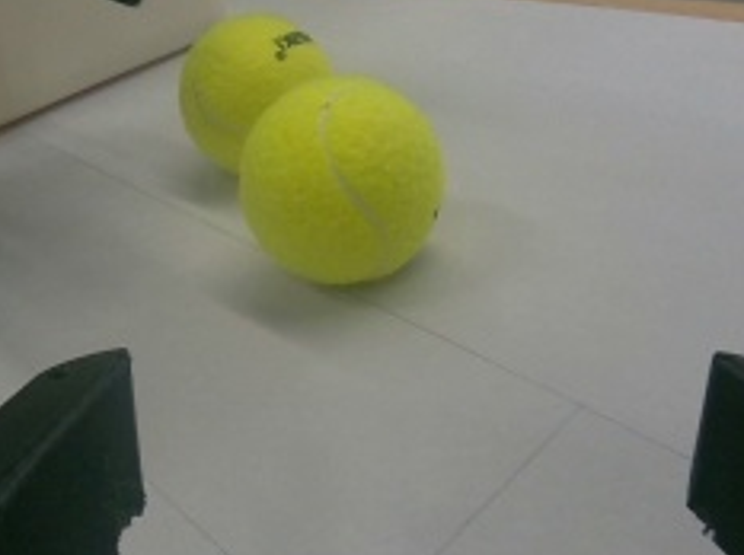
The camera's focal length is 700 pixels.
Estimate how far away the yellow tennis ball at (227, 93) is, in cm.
28.3
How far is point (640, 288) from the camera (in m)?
0.22
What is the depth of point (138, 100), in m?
0.41
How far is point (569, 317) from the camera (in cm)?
21.6
